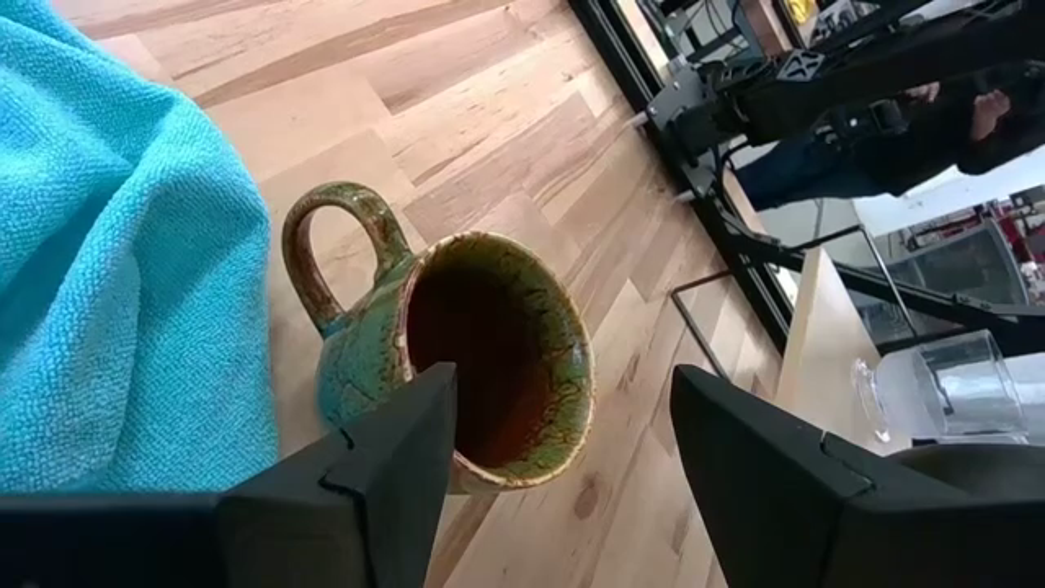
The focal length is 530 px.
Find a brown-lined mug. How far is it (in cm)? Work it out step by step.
Location: (466, 304)
Edge pixels: (300, 300), (594, 406)
Size in the image = √((594 − 300)² + (406 − 300)²) = 313 px
Real size ≈ 14.0 cm
Distance from the camera = focal length × real size / size in the image = 530 × 14.0 / 313 = 23.7 cm
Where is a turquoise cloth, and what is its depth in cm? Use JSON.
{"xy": [136, 391], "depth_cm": 19.9}
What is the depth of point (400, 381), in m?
0.18
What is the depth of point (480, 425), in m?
0.26
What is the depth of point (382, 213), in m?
0.20
